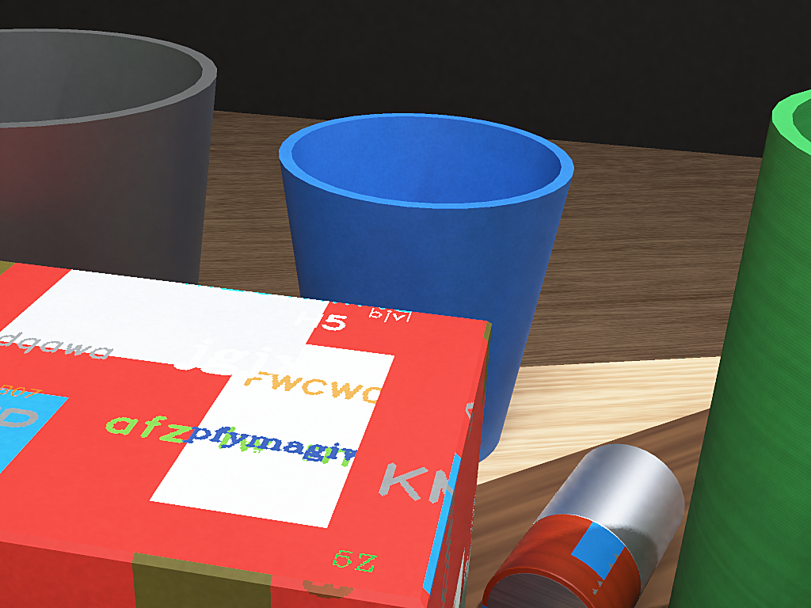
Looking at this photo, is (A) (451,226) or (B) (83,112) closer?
(A) (451,226)

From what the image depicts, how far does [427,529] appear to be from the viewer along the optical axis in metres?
0.119

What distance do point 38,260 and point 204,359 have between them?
60 millimetres

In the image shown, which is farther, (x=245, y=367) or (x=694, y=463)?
(x=694, y=463)

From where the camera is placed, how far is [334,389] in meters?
0.145

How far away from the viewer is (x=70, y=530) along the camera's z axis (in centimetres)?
11.6

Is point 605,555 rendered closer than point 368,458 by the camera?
No

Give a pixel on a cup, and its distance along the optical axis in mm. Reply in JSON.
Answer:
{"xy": [426, 238], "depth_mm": 223}

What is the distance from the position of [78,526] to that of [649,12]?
3.006 meters

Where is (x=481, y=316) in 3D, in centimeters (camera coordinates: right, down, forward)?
(1.7, 0.3, 23.8)

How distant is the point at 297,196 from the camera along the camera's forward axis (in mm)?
235

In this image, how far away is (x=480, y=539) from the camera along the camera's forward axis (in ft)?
0.792

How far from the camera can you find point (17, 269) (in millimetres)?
175

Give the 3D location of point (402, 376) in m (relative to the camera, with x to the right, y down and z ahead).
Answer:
(0.000, 0.010, 0.149)

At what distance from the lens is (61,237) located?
0.192 meters

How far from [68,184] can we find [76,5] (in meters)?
3.205

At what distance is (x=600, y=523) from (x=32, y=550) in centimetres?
12.4

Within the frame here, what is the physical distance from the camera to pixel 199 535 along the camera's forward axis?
4.56 inches
